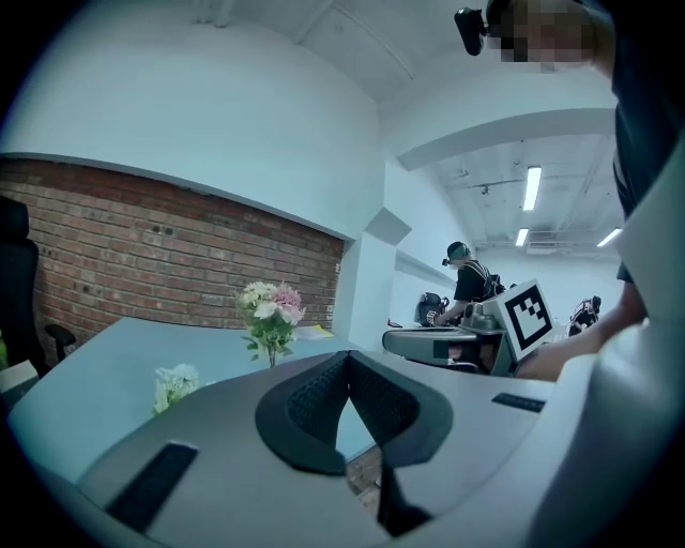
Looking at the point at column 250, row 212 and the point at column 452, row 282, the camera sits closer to the point at column 250, row 212.
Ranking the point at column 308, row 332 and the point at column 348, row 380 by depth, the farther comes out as the point at column 308, row 332.
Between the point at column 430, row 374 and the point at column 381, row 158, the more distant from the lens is the point at column 381, row 158.
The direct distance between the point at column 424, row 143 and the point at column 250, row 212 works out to 126 cm.
